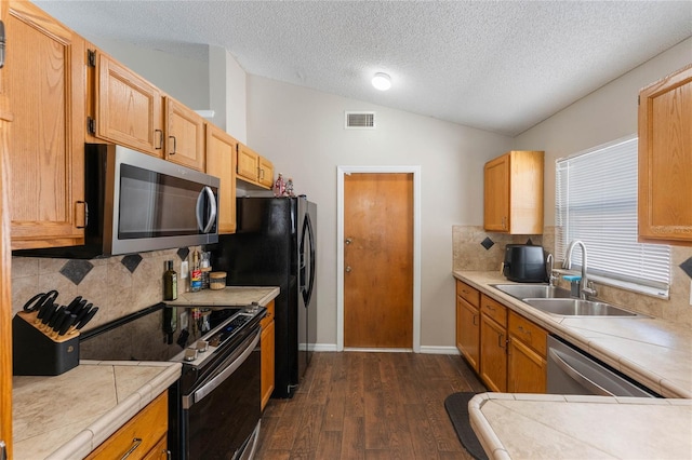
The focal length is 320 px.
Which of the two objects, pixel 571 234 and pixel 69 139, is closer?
pixel 69 139

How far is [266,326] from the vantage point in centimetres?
232

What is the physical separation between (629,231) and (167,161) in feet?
9.03

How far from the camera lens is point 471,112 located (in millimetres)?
3074

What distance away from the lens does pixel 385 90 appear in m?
2.98

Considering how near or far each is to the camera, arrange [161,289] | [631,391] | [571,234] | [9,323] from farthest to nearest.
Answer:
[571,234]
[161,289]
[631,391]
[9,323]

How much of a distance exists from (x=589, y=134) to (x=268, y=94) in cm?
292

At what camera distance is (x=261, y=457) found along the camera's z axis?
1.94 meters

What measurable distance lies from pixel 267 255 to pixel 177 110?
122cm

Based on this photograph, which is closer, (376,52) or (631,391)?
(631,391)

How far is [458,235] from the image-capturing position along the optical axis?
3451 millimetres

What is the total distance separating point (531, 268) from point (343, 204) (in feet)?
6.13

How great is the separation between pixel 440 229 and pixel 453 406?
5.57 ft

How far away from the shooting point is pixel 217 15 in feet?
7.38

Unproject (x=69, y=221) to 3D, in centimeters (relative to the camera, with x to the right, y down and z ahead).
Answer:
(-94, -3, 110)

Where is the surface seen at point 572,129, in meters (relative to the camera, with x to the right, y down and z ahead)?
(1.82, -0.81, 2.58)

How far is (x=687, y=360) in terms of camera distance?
1226 mm

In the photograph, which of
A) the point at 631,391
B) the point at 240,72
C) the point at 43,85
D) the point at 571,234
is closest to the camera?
the point at 43,85

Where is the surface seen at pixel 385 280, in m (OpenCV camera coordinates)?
(0.44, 0.56, 3.60)

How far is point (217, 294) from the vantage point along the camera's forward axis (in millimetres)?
2350

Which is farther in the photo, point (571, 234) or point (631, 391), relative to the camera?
point (571, 234)

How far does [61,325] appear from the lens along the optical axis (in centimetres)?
112

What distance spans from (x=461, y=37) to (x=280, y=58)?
5.13 ft
